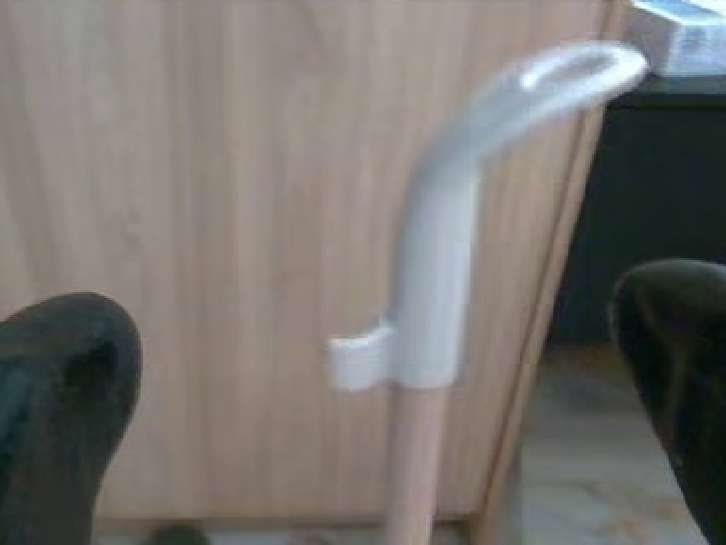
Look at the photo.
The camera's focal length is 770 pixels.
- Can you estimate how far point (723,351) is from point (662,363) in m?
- 0.011 m
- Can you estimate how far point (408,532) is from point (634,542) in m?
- 0.849 m
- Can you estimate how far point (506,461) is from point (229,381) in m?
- 0.337 m
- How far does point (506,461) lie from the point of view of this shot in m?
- 0.890 m
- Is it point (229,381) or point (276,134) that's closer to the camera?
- Point (276,134)
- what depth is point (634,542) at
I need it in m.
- 1.028 m
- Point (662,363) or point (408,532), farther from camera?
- Point (408,532)
